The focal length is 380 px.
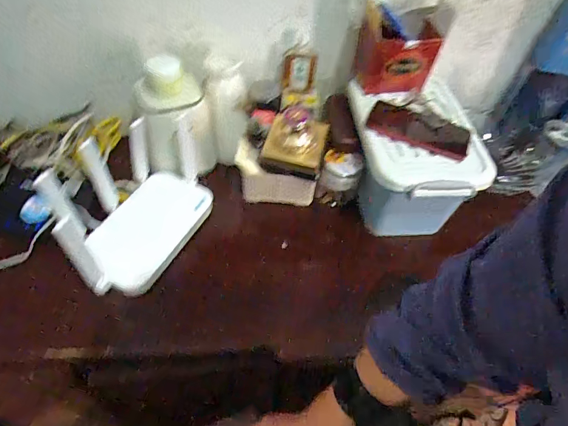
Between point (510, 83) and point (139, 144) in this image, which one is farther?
point (510, 83)

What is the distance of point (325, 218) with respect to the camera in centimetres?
73.1

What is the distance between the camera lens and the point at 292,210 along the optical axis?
28.65 inches

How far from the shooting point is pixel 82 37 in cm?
68.8

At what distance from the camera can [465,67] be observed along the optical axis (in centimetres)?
72.1

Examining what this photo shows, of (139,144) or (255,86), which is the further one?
(255,86)

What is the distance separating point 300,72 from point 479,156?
32.8cm

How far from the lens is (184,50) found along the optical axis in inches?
27.35

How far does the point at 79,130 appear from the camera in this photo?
65.9 cm

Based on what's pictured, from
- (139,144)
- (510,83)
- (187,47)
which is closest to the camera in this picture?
(139,144)

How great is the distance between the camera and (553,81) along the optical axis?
0.715m

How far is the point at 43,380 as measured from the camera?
0.573 m

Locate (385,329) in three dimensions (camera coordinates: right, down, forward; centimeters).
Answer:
(10.4, 11.8, 39.2)

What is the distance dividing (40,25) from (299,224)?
59.1 centimetres

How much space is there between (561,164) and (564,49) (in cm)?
19.5

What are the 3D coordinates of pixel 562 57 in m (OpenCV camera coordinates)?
(0.461, -0.257, 0.637)

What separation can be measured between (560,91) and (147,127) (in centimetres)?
75.1

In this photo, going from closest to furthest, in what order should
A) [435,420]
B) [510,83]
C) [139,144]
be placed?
[435,420] < [139,144] < [510,83]

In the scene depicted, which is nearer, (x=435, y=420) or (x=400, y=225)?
(x=435, y=420)

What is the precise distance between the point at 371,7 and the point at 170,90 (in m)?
0.357

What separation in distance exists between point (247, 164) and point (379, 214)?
23.7 cm

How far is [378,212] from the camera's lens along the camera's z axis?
2.056 ft

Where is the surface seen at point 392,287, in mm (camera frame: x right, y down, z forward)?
(214, 147, 755)
